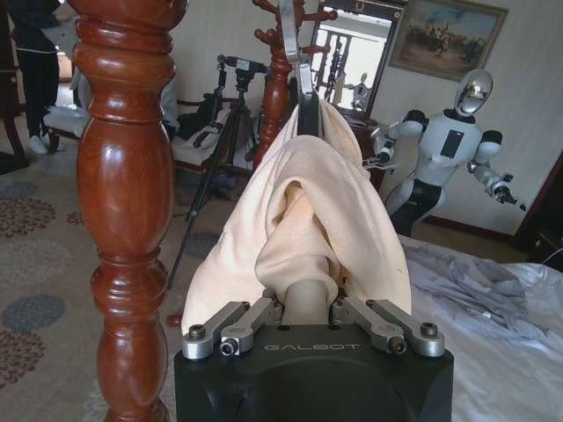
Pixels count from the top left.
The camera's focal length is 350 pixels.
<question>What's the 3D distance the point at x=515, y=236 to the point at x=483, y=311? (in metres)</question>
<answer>2.89m</answer>
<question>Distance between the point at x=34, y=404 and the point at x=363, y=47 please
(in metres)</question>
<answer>3.32m</answer>
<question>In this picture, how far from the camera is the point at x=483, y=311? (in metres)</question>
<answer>1.21m</answer>
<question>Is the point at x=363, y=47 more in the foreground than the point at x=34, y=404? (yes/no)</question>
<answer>no</answer>
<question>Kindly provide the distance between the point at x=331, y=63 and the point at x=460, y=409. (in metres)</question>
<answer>3.02m</answer>
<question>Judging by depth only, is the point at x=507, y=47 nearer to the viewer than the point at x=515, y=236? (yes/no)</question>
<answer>yes</answer>
